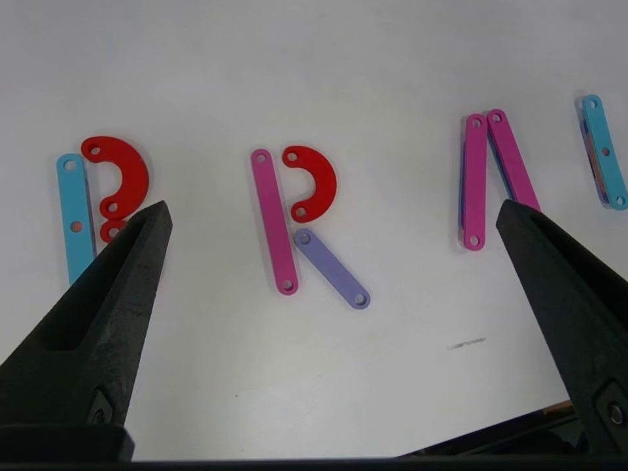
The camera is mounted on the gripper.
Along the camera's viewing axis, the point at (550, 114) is 16.9 inches out.
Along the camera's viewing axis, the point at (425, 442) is 14.3 inches out.
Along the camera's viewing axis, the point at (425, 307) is 14.9 inches out.
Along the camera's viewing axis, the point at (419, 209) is 15.4 inches out.
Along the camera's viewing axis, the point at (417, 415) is 14.4 inches out.
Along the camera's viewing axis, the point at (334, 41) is 15.8 inches out.
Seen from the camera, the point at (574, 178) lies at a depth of 16.6 inches.
